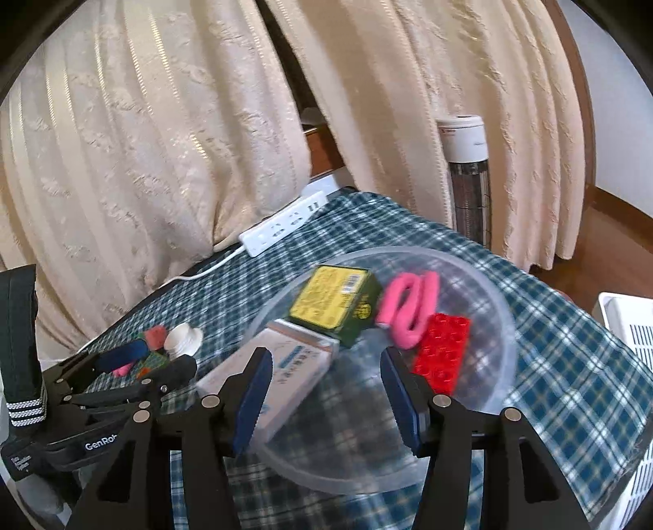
the tower heater @ column 467, row 175 camera distance:
46.0 centimetres
estimated depth of the white power strip @ column 286, row 224:
45.3 centimetres
distance from camera to the surface at column 223, row 112:
37.3 centimetres
the red studded brick @ column 443, row 352–the white cap @ column 184, row 338 distance:
30.2 centimetres
larger camera distance the pink folded strip @ column 408, row 310 or the white cap @ column 184, row 338:
the white cap
